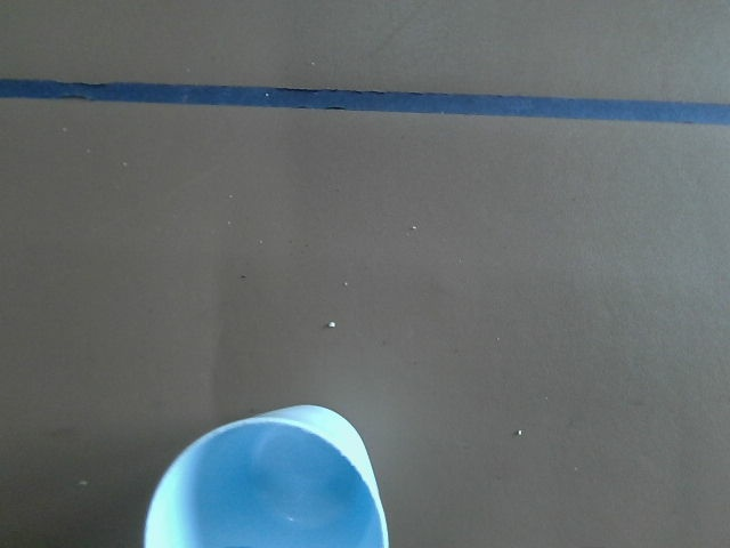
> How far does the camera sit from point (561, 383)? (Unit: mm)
242
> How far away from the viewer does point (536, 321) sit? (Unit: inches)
9.6
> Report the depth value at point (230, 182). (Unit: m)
0.255
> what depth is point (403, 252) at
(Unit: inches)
9.8
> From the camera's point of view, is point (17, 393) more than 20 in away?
no
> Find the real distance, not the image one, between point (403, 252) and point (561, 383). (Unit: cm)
9.4
